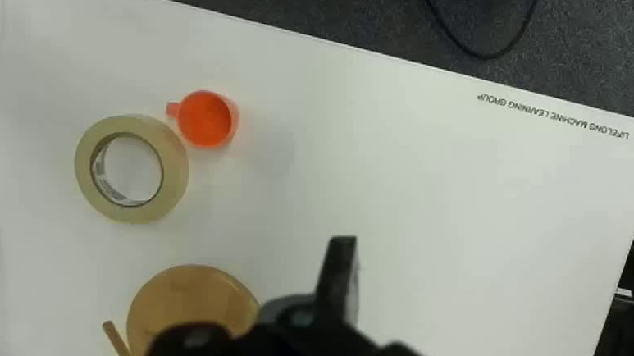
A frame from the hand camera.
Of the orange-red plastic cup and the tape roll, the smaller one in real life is the orange-red plastic cup.
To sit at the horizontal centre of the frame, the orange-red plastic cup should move right.
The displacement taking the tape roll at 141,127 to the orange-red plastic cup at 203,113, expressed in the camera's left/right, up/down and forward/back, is 64 mm to the right, 15 mm up and 1 mm forward.
